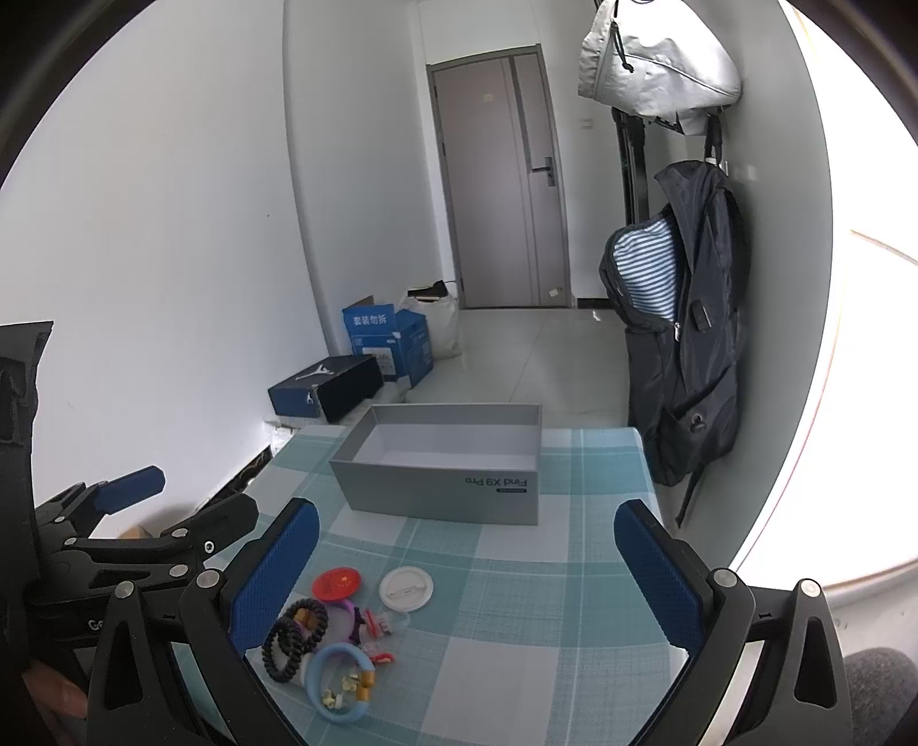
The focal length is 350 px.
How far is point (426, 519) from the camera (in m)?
0.308
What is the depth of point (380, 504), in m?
0.311
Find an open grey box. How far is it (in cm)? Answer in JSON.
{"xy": [442, 494], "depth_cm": 28.5}
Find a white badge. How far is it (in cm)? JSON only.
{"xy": [406, 584], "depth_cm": 24.5}
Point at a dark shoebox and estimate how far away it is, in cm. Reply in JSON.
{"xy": [325, 388], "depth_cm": 104.5}
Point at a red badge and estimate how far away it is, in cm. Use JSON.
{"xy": [339, 583], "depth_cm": 24.1}
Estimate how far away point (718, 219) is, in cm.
31.8
